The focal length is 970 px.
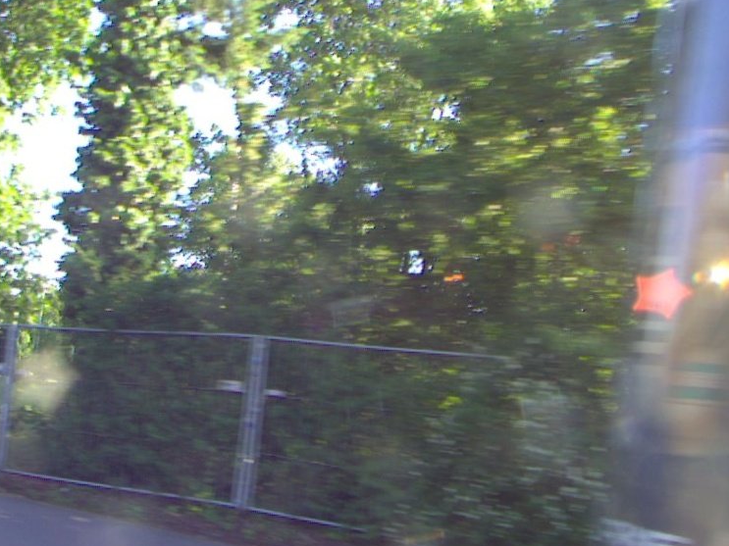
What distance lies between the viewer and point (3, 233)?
20.6m

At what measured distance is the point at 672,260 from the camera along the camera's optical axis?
4765 millimetres

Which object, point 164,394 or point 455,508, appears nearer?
point 455,508

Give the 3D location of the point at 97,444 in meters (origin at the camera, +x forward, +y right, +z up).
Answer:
(11.65, -3.31, -2.04)

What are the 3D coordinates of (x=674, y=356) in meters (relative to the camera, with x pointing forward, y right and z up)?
(4.73, 1.35, -0.38)

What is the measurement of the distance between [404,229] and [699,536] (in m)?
7.46

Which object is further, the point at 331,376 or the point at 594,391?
the point at 331,376

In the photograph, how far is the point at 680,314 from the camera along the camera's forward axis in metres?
4.73

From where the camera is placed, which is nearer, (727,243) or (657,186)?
(727,243)

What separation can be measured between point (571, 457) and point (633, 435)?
12.5 feet

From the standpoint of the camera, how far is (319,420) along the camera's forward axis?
10.3 metres

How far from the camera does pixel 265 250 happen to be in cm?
1158

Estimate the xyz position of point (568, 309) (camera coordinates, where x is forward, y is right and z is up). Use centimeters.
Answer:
(972, 185, -36)

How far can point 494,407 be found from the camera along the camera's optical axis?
9.09 meters

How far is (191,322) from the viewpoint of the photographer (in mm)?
10717

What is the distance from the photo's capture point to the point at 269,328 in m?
11.0

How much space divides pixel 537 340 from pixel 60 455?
5901 millimetres

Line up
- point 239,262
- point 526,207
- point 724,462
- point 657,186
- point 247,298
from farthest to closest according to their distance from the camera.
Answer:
point 239,262
point 247,298
point 526,207
point 657,186
point 724,462

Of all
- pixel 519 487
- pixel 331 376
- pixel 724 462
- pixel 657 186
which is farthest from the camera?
pixel 331 376

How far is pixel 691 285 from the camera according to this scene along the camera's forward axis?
4724mm

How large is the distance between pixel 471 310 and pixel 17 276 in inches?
489

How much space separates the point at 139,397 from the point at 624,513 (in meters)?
6.98

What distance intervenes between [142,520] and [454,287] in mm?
4585
